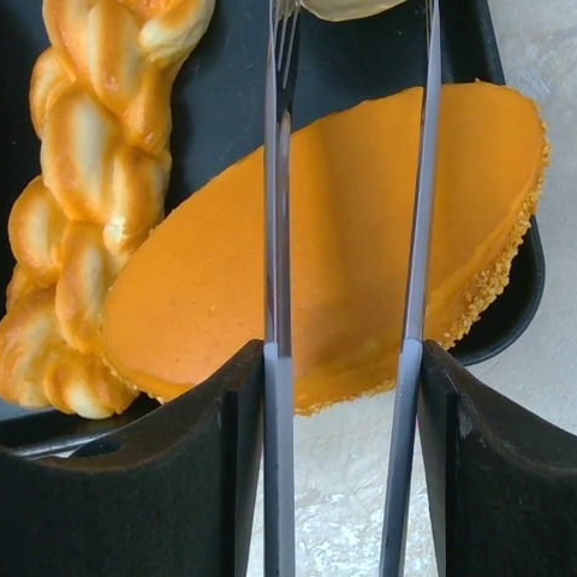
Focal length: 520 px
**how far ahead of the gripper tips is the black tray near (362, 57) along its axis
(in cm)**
Estimated 14.8 centimetres.

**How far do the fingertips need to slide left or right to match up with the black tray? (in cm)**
0.8 centimetres right, approximately.

